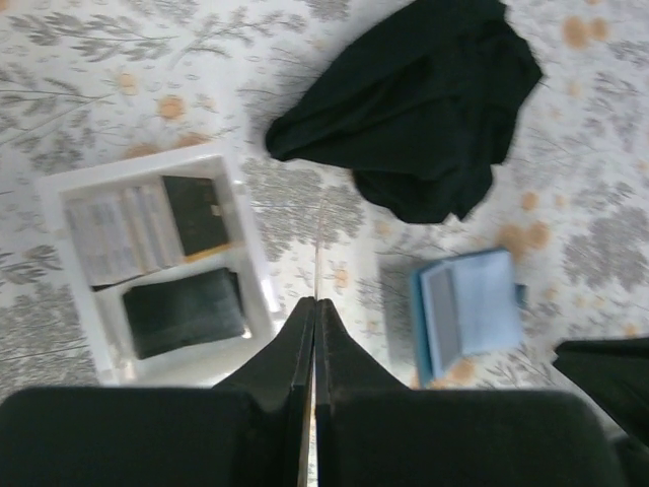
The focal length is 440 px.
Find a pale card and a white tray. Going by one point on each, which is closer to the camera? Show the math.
Pale card: pixel (318, 244), depth ≈ 39.2 cm
White tray: pixel (54, 192), depth ≈ 25.4 cm
Compare the depths: 25.4 < 39.2
Closer to the camera: white tray
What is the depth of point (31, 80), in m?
0.316
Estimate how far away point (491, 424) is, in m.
0.032
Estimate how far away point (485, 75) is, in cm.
37.1
